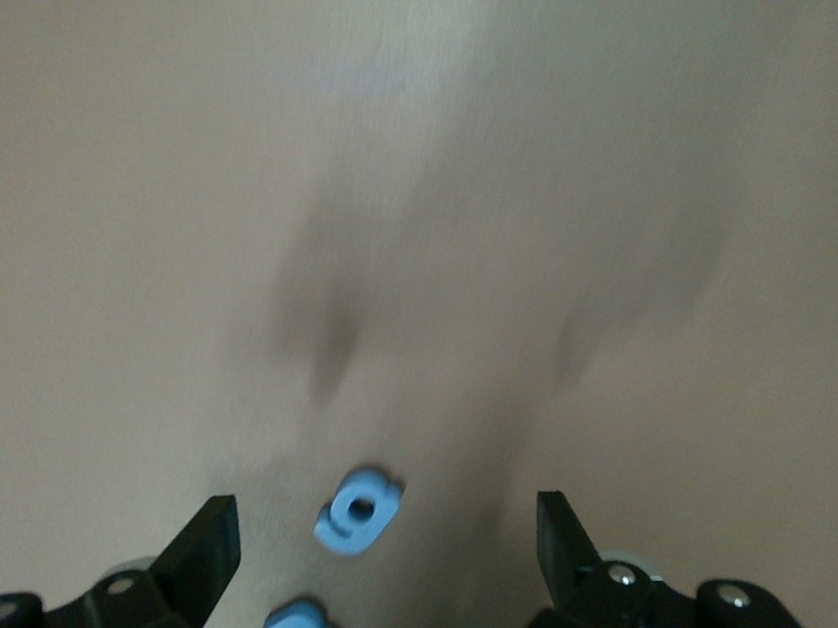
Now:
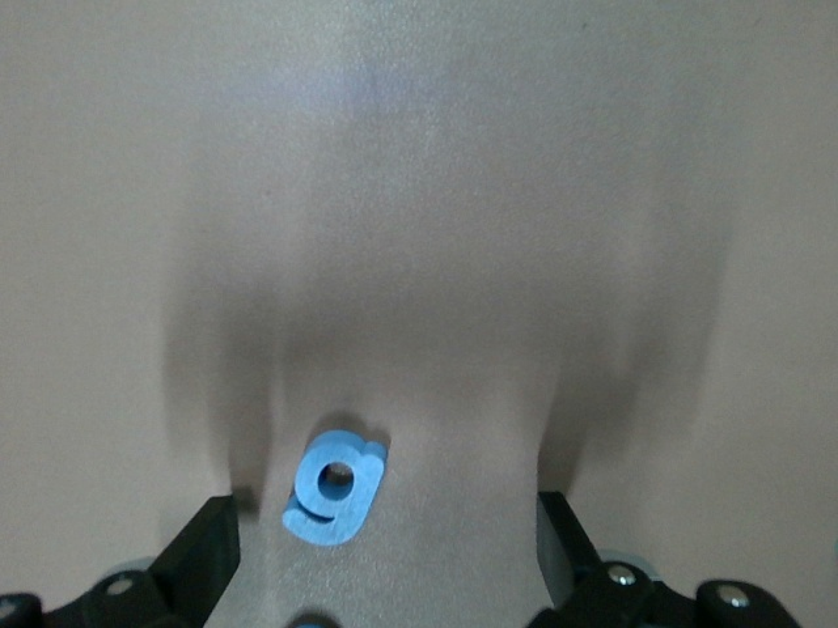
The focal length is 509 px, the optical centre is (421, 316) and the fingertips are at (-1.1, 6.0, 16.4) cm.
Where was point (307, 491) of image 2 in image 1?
[338, 513]
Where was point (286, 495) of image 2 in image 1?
[316, 510]
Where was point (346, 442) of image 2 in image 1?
[374, 483]
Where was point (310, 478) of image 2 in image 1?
[344, 505]
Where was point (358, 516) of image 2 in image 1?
[371, 535]
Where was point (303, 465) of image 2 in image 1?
[339, 495]
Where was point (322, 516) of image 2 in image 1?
[345, 532]
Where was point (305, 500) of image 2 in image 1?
[336, 519]
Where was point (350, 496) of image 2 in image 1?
[369, 521]
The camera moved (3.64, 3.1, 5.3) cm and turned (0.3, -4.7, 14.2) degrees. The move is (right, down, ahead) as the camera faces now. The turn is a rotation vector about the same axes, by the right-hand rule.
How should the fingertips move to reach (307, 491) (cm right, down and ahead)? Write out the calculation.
Match in image 1: (338, 513)
Lens distortion: small
With the camera's turn undone = (338, 513) rotated by (-0.3, 4.7, -14.2) degrees = (431, 524)
Parallax in x = 431 - 307 = 124 px
Pixels from centre = 431 - 421 = 10 px
Depth = (focal length * move right - pixels from centre * move ahead) / parallax = (509 * 3.64 - 10 * 5.3) / 124 = (1852.76 - 53) / 124 = 1799.76 / 124 = 14.5 cm
Right of the camera = (x - centre x) * depth / focal length = (307 - 421) * 14.5 / 509 = -3.2 cm
Down from the camera = (y - centre y) * depth / focal length = (491 - 316) * 14.5 / 509 = 5.0 cm
Offset = (right, down, depth) - fingertips = (-3.2, 5.0, 14.5) - (-1.1, 6.0, 16.4) = (-2.1, -1.0, -1.9) cm
Is that point where the fingertips would close? maybe
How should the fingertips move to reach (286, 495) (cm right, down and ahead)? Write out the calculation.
Match in image 1: (316, 510)
Lens distortion: small
With the camera's turn undone = (316, 510) rotated by (-0.3, 4.7, -14.2) degrees = (409, 526)
Parallax in x = 409 - 286 = 123 px
Pixels from centre = 409 - 421 = -12 px
Depth = (focal length * move right - pixels from centre * move ahead) / parallax = (509 * 3.64 - (-12) * 5.3) / 123 = (1852.76 - (-63.6)) / 123 = 1916.36 / 123 = 15.6 cm
Right of the camera = (x - centre x) * depth / focal length = (286 - 421) * 15.6 / 509 = -4.1 cm
Down from the camera = (y - centre y) * depth / focal length = (495 - 316) * 15.6 / 509 = 5.5 cm
Offset = (right, down, depth) - fingertips = (-4.1, 5.5, 15.6) - (-1.1, 6.0, 16.4) = (-3.0, -0.5, -0.8) cm
Is that point where the fingertips would close? maybe
